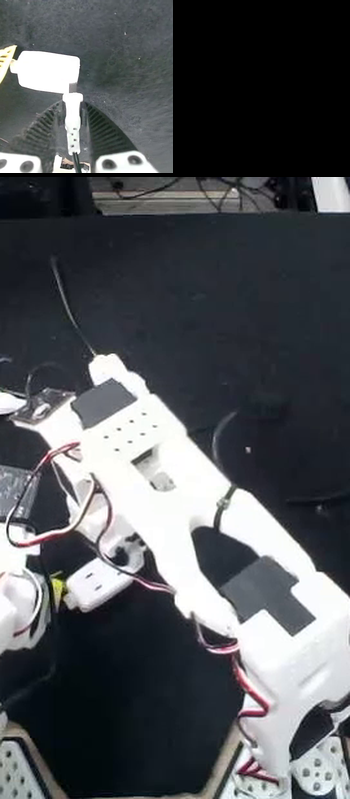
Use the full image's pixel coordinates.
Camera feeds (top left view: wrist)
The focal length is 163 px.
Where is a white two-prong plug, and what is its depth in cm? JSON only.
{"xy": [73, 124], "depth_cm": 12.2}
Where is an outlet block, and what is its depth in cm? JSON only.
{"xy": [48, 71], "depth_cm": 12.9}
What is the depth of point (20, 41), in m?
0.135
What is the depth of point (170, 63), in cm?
13.5
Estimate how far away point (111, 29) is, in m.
0.121
